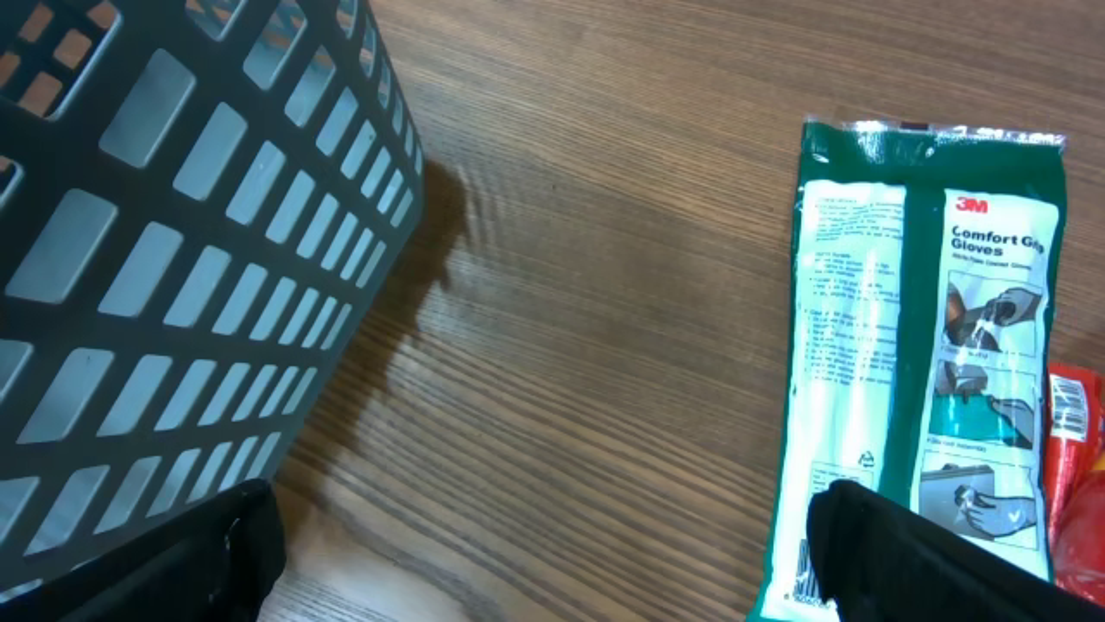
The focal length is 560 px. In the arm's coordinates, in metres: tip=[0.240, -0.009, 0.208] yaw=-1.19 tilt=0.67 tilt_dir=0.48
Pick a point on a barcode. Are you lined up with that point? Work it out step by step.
Barcode: at (1067, 394)
Spot straight below the gripper: (582, 457)
Gap right in the image ≈ 0.248 m
Gap up in the image ≈ 0.034 m
Image right, in the arm's axes = (cos(yaw), sin(yaw)) = (cos(-1.19), sin(-1.19)) = (0.372, -0.928)
Image up, in the arm's axes = (-sin(yaw), cos(yaw)) = (0.928, 0.372)
Move = gap right × image right + gap up × image up = 0.248 × (0.372, -0.928) + 0.034 × (0.928, 0.372) = (0.124, -0.217) m
Target = tip + move = (0.240, -0.009) + (0.124, -0.217) = (0.364, -0.226) m
Distance to move = √(0.124² + (-0.217)²) = 0.250 m
Lined up (within 0.02 m)? 0.250 ≥ 0.02, so no
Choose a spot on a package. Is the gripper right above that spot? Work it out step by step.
Package: at (929, 204)
Spot straight below the gripper: (582, 457)
Gap right in the image ≈ 0.190 m
Gap up in the image ≈ 0.136 m
Image right, in the arm's axes = (cos(yaw), sin(yaw)) = (cos(-1.19), sin(-1.19)) = (0.372, -0.928)
Image up, in the arm's axes = (-sin(yaw), cos(yaw)) = (0.928, 0.372)
Move = gap right × image right + gap up × image up = 0.190 × (0.372, -0.928) + 0.136 × (0.928, 0.372) = (0.197, -0.126) m
Target = tip + move = (0.240, -0.009) + (0.197, -0.126) = (0.437, -0.135) m
Distance to move = √(0.197² + (-0.126)²) = 0.234 m
Lined up (within 0.02 m)? 0.234 ≥ 0.02, so no
